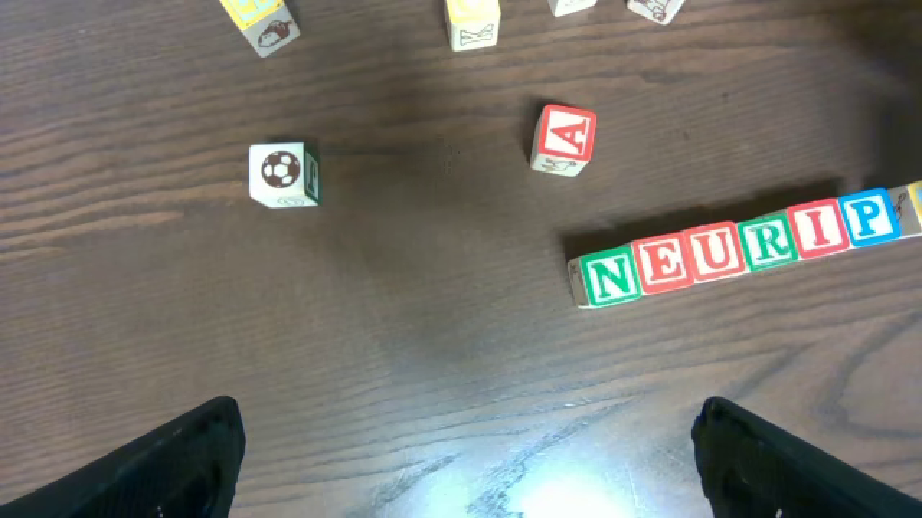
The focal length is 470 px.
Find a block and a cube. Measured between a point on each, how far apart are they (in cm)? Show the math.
Block: at (283, 164), depth ≈ 25.4 cm
Cube: at (466, 33), depth ≈ 27.7 cm
Offset in the image plane ≈ 13.0 cm
Depth offset = 27.7 - 25.4 = 2.3 cm
Total distance = √(offset in the image plane² + depth offset²) = √(13.0² + 2.3²) = 13.2 cm
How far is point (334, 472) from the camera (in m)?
0.27
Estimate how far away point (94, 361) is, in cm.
27.2
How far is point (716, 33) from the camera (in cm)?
30.1
